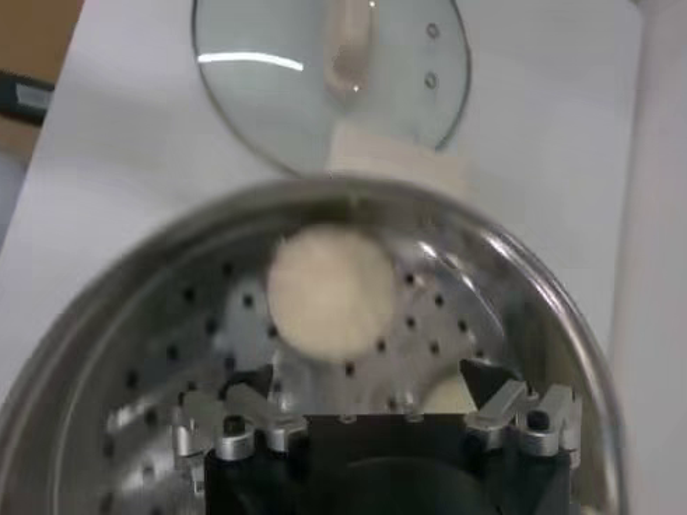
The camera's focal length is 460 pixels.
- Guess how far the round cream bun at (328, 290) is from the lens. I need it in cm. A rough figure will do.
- 24 cm
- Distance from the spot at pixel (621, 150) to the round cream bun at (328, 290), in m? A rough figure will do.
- 0.46 m
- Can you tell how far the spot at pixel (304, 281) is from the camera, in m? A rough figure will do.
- 0.24 m
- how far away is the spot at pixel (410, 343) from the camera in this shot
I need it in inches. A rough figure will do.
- 11 in
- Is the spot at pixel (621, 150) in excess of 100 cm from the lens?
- no
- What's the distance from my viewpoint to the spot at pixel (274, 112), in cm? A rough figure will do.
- 44 cm
